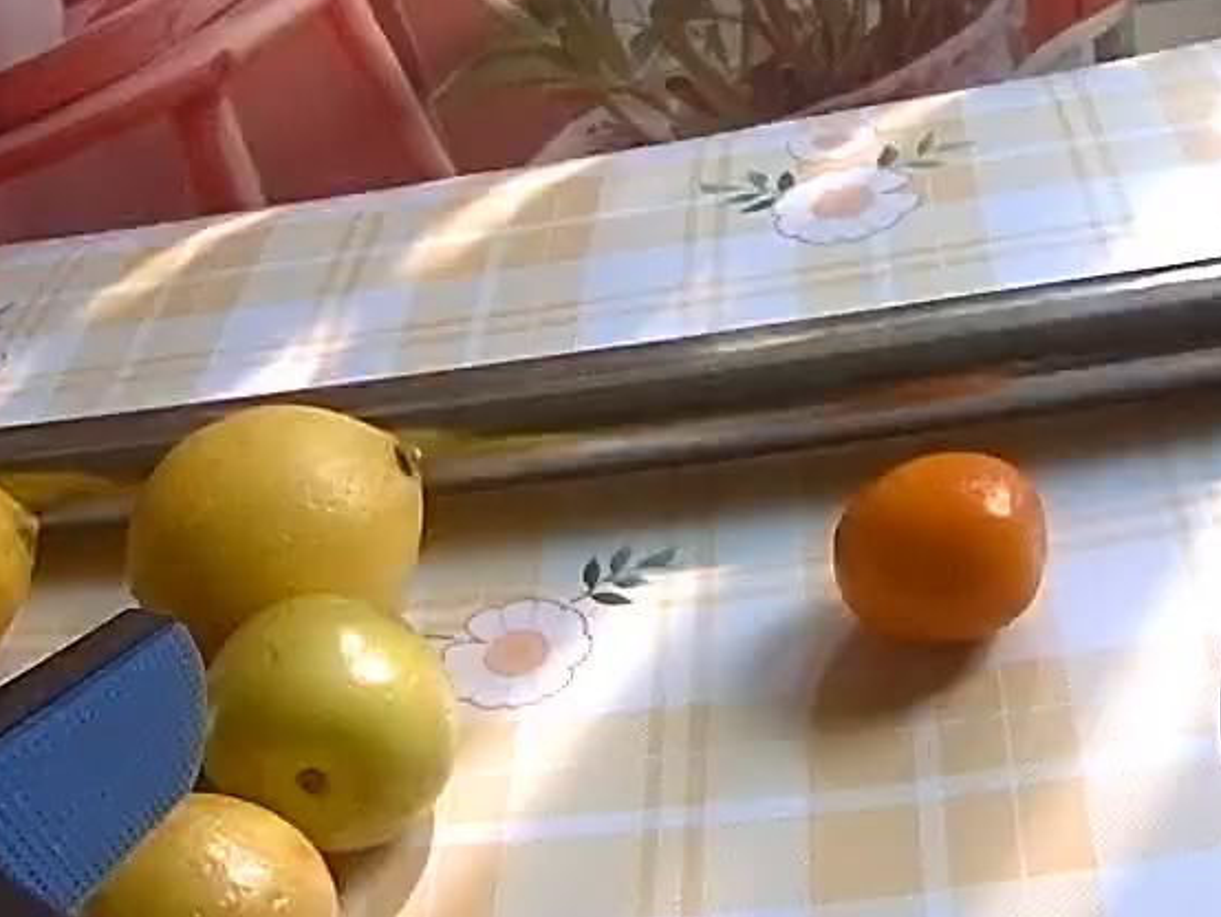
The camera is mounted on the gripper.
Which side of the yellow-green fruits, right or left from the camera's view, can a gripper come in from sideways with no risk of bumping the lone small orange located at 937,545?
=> left
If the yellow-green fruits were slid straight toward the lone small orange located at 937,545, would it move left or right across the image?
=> right
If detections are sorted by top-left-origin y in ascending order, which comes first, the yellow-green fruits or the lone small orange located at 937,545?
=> the lone small orange
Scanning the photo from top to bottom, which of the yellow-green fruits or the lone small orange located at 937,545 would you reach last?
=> the yellow-green fruits
